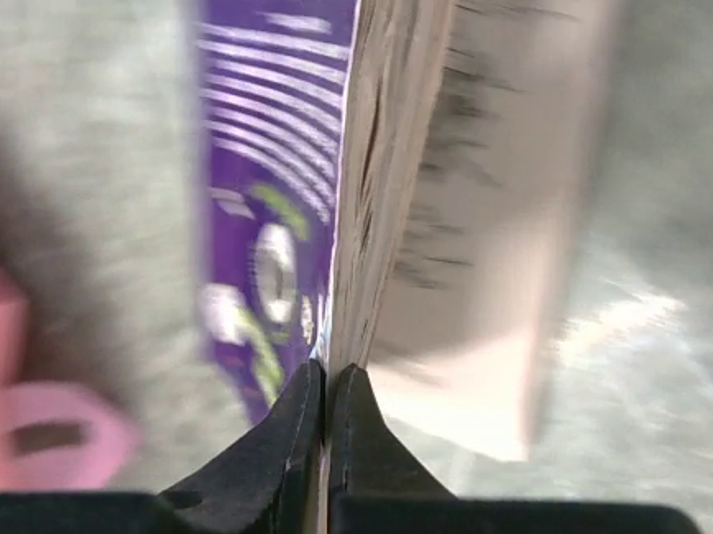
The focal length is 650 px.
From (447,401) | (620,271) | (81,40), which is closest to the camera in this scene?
(620,271)

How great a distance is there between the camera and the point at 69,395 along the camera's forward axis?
12.74 inches

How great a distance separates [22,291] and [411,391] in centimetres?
24.2

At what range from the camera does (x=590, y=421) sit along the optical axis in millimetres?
208

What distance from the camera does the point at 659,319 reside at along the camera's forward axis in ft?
0.62

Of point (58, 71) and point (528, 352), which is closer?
point (528, 352)

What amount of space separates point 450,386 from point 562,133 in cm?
9.6

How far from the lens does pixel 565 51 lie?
0.18 meters

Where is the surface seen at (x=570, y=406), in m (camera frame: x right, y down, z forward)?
(0.071, 0.046, 0.210)

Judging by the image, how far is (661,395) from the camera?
0.19 metres

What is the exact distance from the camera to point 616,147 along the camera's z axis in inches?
7.11

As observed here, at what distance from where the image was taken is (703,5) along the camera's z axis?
16.1cm

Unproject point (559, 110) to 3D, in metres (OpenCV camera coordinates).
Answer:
(0.058, -0.044, 0.186)

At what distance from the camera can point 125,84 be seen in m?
0.27

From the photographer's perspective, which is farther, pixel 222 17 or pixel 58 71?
pixel 58 71

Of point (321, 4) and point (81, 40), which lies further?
point (81, 40)

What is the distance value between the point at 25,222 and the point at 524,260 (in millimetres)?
264

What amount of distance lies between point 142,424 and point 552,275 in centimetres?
23.8

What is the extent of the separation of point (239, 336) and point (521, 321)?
122mm

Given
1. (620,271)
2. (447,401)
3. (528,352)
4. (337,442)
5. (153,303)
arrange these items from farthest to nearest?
(153,303) > (447,401) > (528,352) > (620,271) > (337,442)

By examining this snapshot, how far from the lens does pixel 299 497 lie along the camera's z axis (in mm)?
77

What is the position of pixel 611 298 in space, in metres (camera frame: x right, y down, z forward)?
(0.077, 0.009, 0.193)

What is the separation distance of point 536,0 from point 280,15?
83 mm
